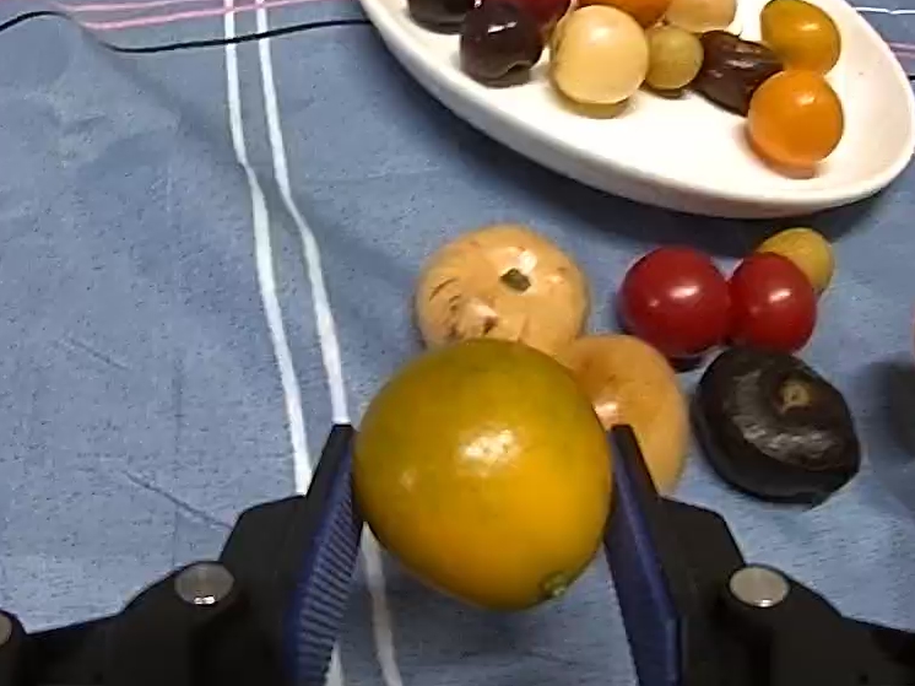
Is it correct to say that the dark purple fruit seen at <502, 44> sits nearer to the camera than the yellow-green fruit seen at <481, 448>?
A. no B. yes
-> A. no
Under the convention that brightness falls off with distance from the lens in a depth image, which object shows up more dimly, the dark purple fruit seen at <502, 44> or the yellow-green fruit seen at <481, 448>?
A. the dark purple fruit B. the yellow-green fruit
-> A. the dark purple fruit
